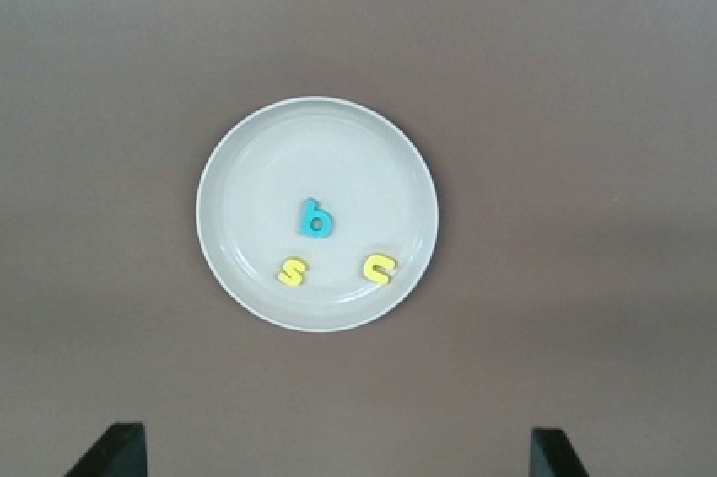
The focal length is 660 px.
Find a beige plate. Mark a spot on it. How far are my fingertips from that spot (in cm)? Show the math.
Where the fingertips would meet: at (344, 442), depth ≈ 16.4 cm
Beige plate: at (225, 240), depth ≈ 55.5 cm
Ahead = object depth - fingertip depth = 55.5 - 16.4 = 39.1 cm
Right of the fingertips ≈ -12.7 cm
Down from the fingertips ≈ -3.0 cm
Total distance = √(ahead² + right² + down²) = √(39.1² + (-12.7)² + (-3.0)²) = 41.2 cm
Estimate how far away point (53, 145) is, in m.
0.551
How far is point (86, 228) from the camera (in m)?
0.566
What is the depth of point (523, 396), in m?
0.594
